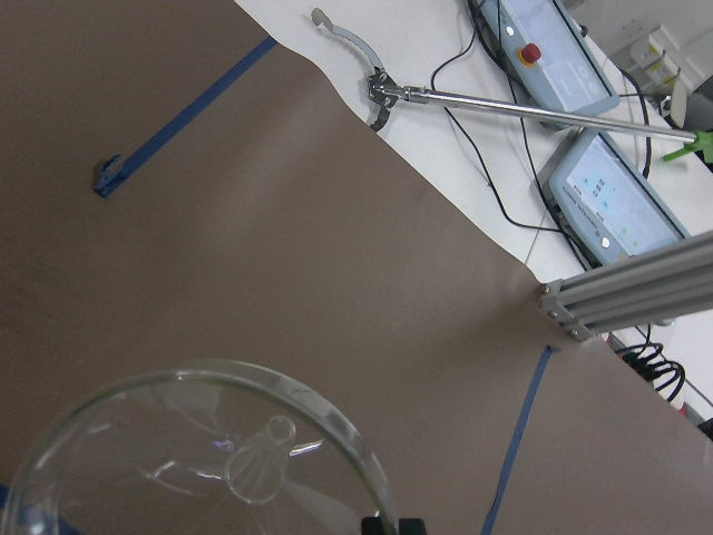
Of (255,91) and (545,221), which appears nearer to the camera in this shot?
(255,91)

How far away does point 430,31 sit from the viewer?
745 mm

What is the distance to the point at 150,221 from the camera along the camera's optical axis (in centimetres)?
36.7

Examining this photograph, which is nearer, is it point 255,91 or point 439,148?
point 255,91

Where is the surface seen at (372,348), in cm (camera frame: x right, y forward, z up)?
(1.3, 42.5, -6.5)

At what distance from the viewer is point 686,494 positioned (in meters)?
0.564

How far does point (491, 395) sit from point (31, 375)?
0.360 meters

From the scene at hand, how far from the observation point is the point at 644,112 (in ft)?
3.132

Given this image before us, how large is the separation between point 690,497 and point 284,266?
51.8 centimetres

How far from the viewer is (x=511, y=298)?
519mm

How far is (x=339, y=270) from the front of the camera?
43.2 cm

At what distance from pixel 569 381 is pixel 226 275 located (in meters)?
0.360

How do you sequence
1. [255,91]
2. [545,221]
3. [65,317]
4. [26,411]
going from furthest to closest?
[545,221]
[255,91]
[65,317]
[26,411]

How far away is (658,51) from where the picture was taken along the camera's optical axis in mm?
1935

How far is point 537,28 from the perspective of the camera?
2.737ft

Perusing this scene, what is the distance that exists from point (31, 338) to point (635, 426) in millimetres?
568

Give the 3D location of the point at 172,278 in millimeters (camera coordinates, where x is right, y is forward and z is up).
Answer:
(-129, 363, -6)

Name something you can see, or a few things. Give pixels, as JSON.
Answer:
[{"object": "funnel", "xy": [189, 456]}]
